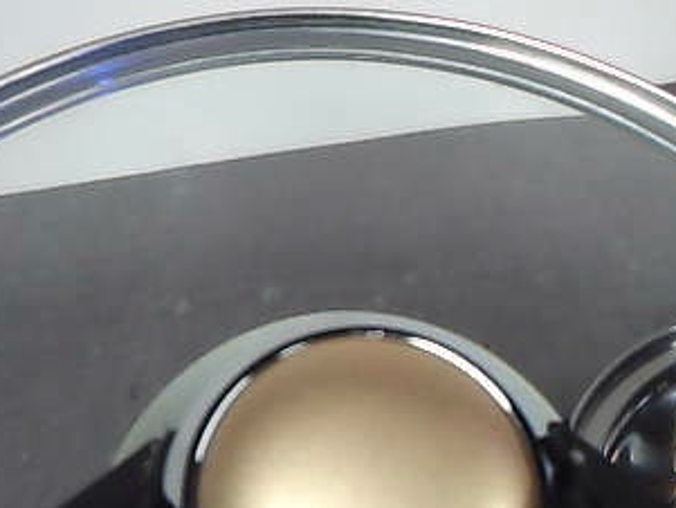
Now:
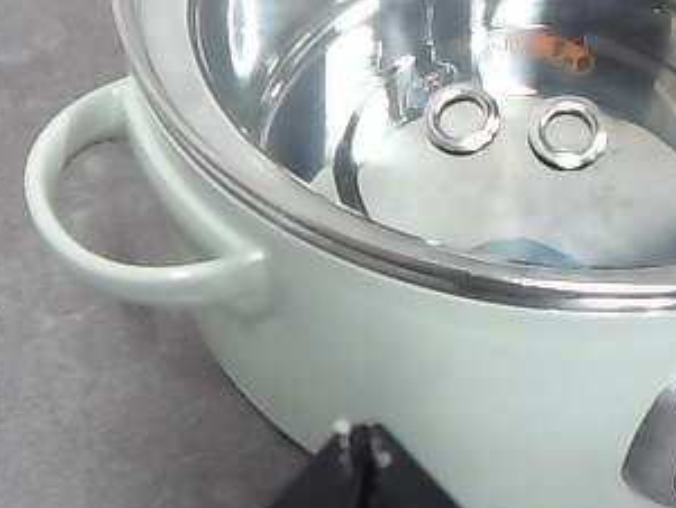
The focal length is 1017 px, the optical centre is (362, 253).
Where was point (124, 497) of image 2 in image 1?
out of view
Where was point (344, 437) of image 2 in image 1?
on the gripper
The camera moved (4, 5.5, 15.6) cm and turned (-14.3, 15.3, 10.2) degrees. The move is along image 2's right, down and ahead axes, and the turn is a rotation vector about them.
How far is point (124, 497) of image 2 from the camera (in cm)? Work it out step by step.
Match in image 1: out of view, so can't triangulate
Depth ≈ 33.1 cm
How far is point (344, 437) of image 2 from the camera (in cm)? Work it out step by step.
Match in image 1: it moves with the camera, so can't triangulate
Depth ≈ 12.7 cm
